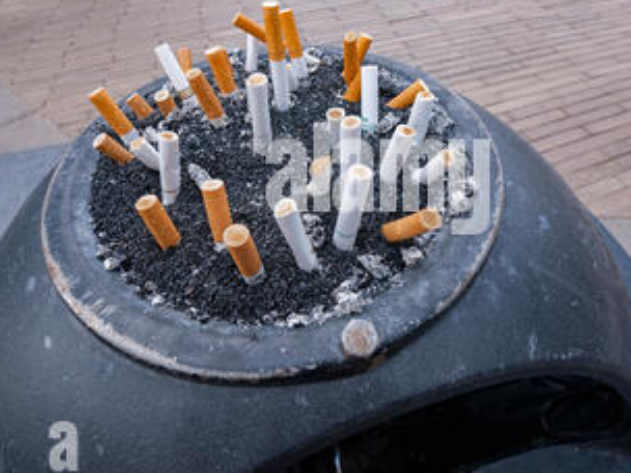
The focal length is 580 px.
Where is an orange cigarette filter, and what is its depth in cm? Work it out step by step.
Position in the image: (358, 69)
Endpoints: (351, 100), (366, 34)
Size in the image = sqrt((366 - 351)^2 + (100 - 34)^2) = 68 px
Physical size: about 3.0 cm
Depth = focal length * physical size / size in the image = 580 * 3.0 / 68 = 25.6 cm
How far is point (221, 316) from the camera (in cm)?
17.0
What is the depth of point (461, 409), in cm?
19.8
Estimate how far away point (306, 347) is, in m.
0.160
